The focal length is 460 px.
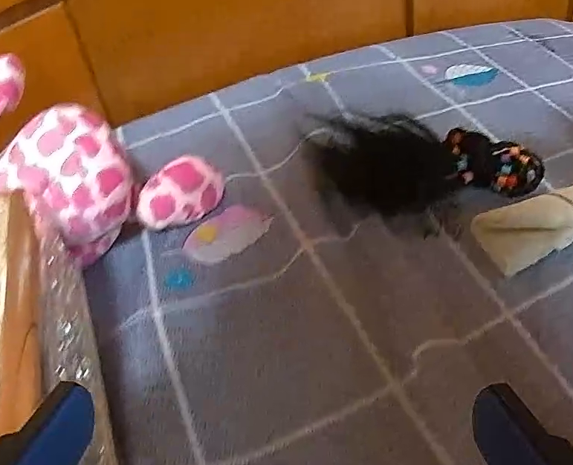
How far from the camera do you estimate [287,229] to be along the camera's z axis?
31.3cm

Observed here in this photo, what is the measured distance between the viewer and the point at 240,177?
14.21 inches

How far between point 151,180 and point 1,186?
11.1 centimetres

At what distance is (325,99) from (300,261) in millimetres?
205

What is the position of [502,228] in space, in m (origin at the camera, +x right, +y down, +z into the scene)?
(0.135, -0.003, 0.263)

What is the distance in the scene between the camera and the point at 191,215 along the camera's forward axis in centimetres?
32.1

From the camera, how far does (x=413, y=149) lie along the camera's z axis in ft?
0.992

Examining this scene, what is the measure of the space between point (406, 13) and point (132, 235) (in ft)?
1.481

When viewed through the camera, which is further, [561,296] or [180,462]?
[561,296]

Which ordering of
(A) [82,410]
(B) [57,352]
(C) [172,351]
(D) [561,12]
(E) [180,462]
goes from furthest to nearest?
(D) [561,12]
(C) [172,351]
(E) [180,462]
(B) [57,352]
(A) [82,410]

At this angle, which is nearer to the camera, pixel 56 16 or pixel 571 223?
pixel 571 223

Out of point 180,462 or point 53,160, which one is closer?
point 180,462

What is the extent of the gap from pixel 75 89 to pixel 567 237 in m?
0.475

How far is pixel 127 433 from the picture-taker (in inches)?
8.44

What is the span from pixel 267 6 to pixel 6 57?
303 millimetres

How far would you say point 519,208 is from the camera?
0.265 m

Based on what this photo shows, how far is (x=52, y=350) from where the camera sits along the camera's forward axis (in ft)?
0.539

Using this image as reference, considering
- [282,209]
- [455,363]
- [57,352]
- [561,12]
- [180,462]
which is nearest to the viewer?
[57,352]

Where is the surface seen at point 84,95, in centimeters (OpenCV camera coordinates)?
(-21.9, -15.1, 44.7)

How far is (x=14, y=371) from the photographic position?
0.136 meters

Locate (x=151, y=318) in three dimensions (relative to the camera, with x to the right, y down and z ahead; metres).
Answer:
(-0.084, 0.053, 0.271)

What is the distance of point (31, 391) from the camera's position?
13.6 centimetres

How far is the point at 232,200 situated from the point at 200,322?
11.0cm
